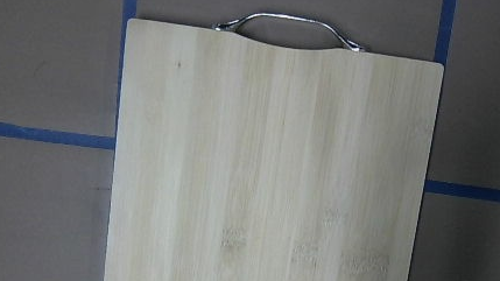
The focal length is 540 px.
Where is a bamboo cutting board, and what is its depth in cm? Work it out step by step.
Position in the image: (269, 171)
Endpoints: (109, 218), (408, 264)
Apparent size = √((408 - 109)² + (264 - 218)²) = 303 px
True size ≈ 23.9 cm
Distance from the camera = focal length · true size / apparent size = 540 · 23.9 / 303 = 42.6 cm
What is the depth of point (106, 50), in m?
0.417
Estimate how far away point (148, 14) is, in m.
0.411
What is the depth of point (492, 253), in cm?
43.1
